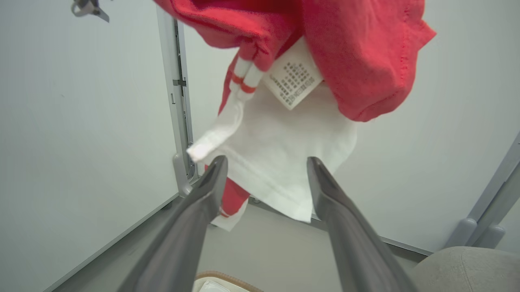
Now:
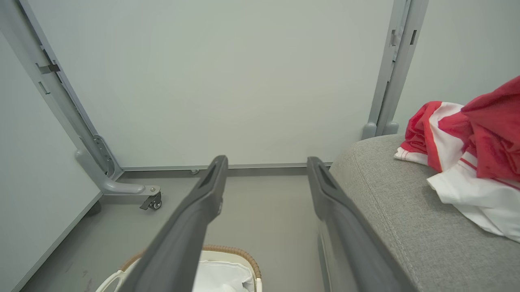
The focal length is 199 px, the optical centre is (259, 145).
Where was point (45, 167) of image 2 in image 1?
[151, 161]
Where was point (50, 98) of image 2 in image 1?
[173, 107]
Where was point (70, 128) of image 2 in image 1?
[178, 134]
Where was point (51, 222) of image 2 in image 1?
[137, 207]
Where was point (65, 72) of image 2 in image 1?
[189, 88]
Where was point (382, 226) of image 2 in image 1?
out of view
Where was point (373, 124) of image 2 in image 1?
[473, 221]
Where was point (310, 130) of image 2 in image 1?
[395, 203]
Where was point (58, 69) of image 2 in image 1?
[185, 85]
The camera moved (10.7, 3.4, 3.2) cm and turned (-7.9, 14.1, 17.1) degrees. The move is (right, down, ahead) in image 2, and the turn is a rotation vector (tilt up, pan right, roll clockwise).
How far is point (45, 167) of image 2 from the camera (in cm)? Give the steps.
Match in image 1: (151, 161)
Lens distortion: too large to triangulate
Depth by eye ≈ 52.1 cm
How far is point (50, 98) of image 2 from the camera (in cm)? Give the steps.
Match in image 1: (173, 107)
Lens distortion: too large to triangulate
Depth by eye ≈ 53.6 cm
